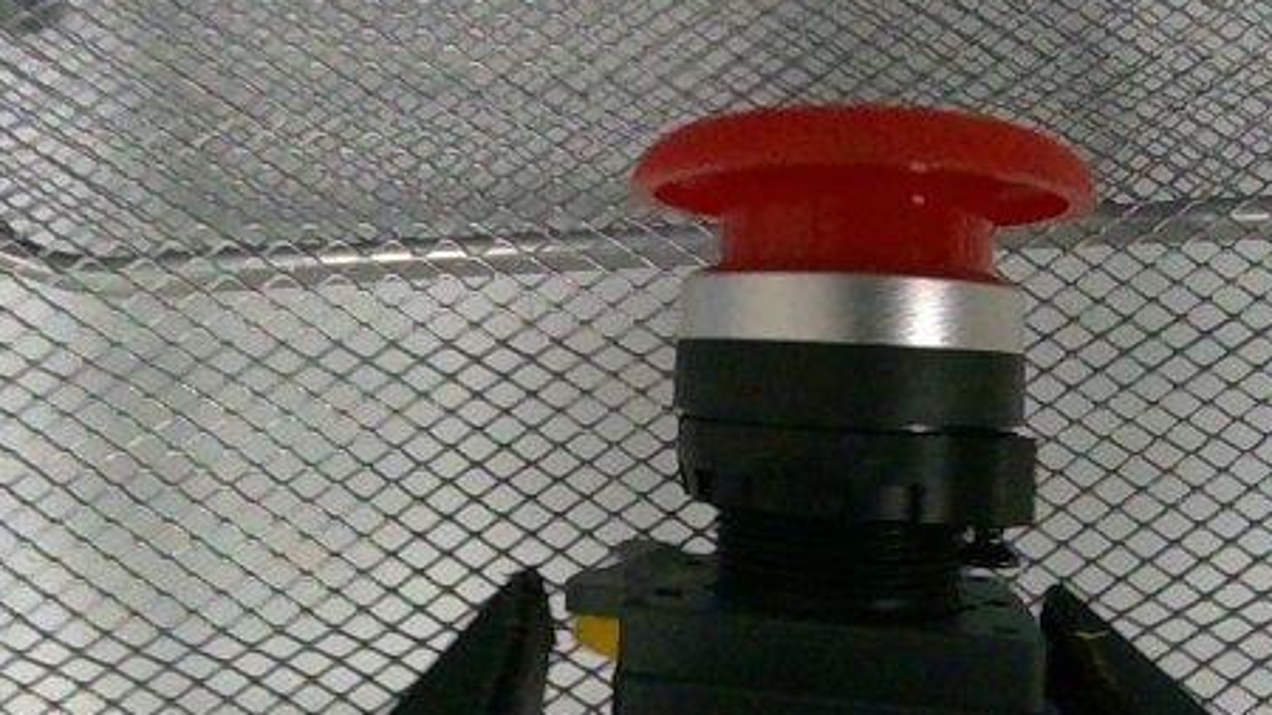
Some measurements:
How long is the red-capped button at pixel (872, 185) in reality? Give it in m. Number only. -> 0.042
